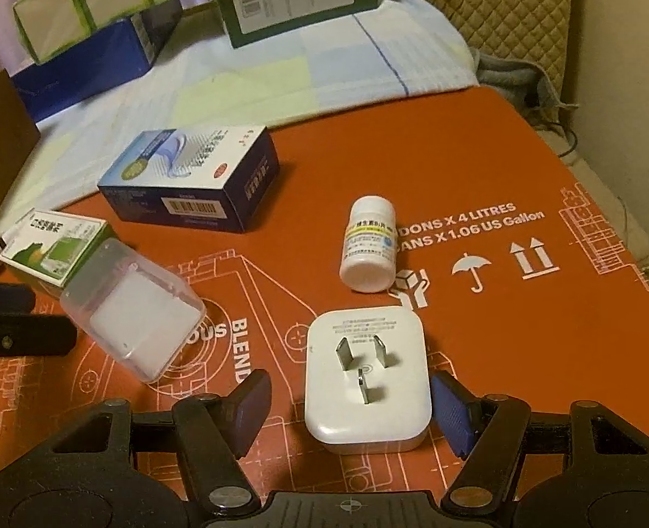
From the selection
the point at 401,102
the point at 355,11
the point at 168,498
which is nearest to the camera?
the point at 168,498

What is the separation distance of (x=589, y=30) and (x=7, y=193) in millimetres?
1032

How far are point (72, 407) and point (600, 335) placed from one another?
0.980 ft

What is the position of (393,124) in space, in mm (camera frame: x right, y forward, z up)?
(53, 308, 110)

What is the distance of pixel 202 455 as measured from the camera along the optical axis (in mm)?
70

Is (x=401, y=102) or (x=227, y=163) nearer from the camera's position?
(x=227, y=163)

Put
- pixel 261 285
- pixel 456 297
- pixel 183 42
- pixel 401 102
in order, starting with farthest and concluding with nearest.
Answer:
pixel 183 42, pixel 401 102, pixel 261 285, pixel 456 297

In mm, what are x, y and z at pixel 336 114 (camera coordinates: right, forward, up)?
(9, 328, 124)

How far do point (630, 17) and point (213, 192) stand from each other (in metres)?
0.790

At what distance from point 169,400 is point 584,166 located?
0.830 m

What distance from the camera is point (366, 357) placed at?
0.164 meters

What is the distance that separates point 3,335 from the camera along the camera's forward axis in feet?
0.420

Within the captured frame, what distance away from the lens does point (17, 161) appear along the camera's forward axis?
40.3 cm

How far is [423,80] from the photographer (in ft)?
1.104

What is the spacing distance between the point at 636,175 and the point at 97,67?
3.105 feet

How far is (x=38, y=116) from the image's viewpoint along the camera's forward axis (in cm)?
48.0

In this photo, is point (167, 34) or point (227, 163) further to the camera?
point (167, 34)

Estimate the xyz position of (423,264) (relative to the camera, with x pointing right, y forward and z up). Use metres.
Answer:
(0.054, 0.222, 0.000)

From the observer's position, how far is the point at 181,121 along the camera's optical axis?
369 mm

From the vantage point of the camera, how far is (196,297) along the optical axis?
227mm

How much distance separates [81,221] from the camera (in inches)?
10.24

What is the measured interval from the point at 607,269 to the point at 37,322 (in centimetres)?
29.2

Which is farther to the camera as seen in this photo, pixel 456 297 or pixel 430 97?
pixel 430 97
